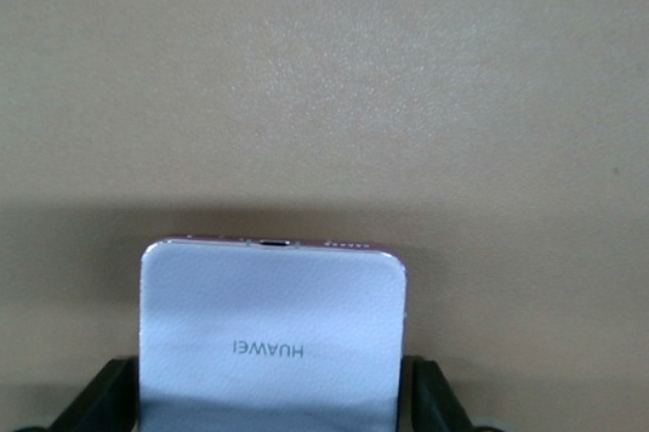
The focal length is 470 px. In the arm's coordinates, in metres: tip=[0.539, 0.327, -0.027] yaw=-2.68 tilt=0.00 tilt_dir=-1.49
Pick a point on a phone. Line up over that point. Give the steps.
Phone: pixel (271, 339)
Where the gripper would land: (273, 371)
Error right in the picture ≈ 0.002 m
Error up in the picture ≈ 0.025 m
Picture right, in the arm's axes = (cos(yaw), sin(yaw)) = (cos(-2.68), sin(-2.68)) = (-0.895, -0.445)
Picture up, in the arm's axes = (-sin(yaw), cos(yaw)) = (0.445, -0.895)
Move = error right * picture right + error up * picture up = 0.002 * (-0.895, -0.445) + 0.025 * (0.445, -0.895) = (0.009, -0.023) m
New position = tip + move = (0.539, 0.327) + (0.009, -0.023) = (0.548, 0.304) m
Length of the move = sqrt(0.009^2 + (-0.023)^2) = 0.025 m
Lined up already (within 0.02 m)? 0.025 >= 0.02, so no
